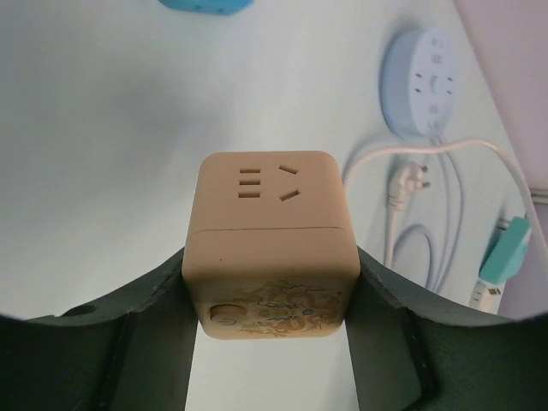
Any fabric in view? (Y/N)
N
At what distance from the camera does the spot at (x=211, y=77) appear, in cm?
19.1
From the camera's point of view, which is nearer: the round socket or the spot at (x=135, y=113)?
spot at (x=135, y=113)
